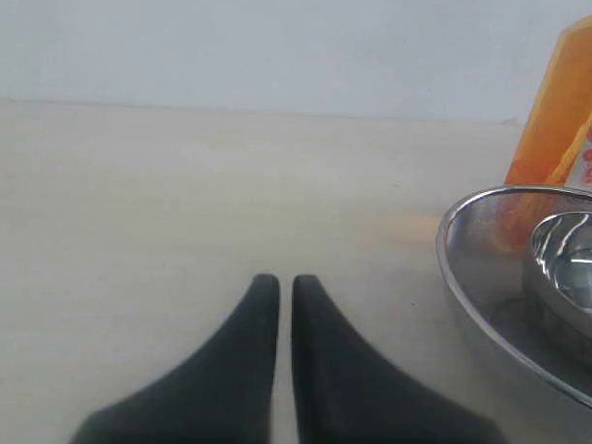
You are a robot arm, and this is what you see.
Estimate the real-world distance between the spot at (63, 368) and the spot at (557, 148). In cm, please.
about 41.1cm
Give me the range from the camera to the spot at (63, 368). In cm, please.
about 32.0cm
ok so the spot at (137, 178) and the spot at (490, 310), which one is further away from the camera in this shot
the spot at (137, 178)
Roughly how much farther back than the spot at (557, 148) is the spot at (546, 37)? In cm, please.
about 21.5cm
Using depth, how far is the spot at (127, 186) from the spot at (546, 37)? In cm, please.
about 55.3cm
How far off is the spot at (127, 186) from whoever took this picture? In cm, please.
about 50.6cm
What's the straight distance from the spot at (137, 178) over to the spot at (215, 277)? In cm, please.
about 18.9cm
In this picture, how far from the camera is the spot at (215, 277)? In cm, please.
about 39.8cm
